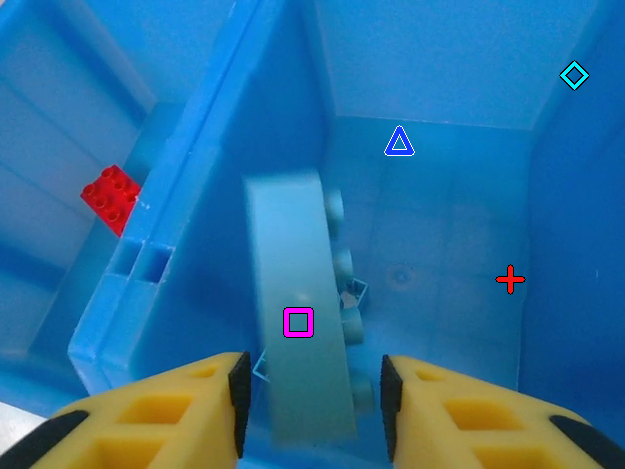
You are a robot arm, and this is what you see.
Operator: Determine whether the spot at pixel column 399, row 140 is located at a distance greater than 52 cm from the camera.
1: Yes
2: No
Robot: 2: No
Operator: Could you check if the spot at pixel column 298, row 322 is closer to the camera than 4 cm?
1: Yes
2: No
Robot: 2: No
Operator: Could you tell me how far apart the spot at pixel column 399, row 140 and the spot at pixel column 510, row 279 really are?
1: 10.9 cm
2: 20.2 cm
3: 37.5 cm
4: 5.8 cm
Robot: 1: 10.9 cm
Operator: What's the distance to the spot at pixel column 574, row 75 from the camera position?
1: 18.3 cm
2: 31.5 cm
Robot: 1: 18.3 cm
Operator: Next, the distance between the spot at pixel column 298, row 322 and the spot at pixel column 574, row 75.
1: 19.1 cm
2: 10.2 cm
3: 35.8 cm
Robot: 1: 19.1 cm
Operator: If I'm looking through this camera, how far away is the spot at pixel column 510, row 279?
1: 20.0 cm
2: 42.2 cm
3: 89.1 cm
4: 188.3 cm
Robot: 1: 20.0 cm
